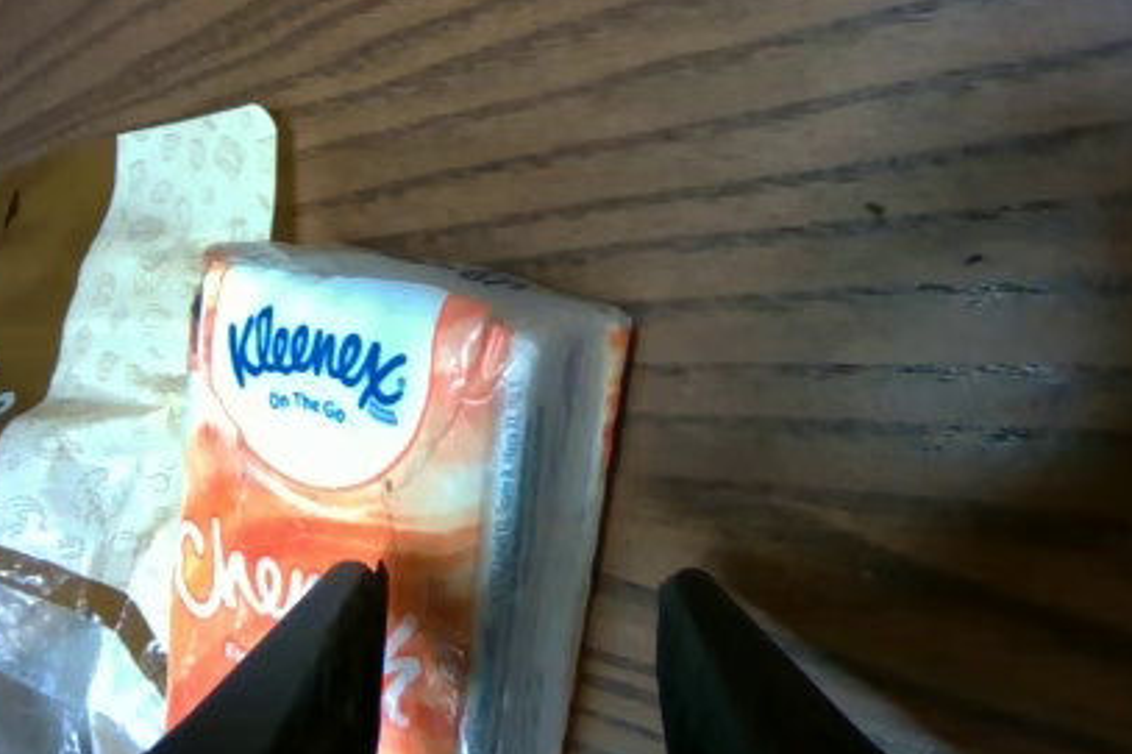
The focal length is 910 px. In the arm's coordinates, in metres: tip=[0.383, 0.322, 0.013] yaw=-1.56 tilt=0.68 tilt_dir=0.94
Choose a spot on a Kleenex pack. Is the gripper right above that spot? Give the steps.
Kleenex pack: pixel (376, 438)
Going straight down, the gripper lands at: (547, 598)
Error right in the image ≈ -0.019 m
Error up in the image ≈ 0.016 m
Image right, in the arm's axes = (cos(yaw), sin(yaw)) = (cos(-1.56), sin(-1.56)) = (0.011, -1.000)
Image up, in the arm's axes = (-sin(yaw), cos(yaw)) = (1.000, 0.011)
Move = error right × image right + error up × image up = -0.019 × (0.011, -1.000) + 0.016 × (1.000, 0.011) = (0.016, 0.019) m
New position = tip + move = (0.383, 0.322) + (0.016, 0.019) = (0.399, 0.341) m
Distance to move = √(0.016² + 0.019²) = 0.025 m
Lined up (within 0.02 m)? 0.025 ≥ 0.02, so no
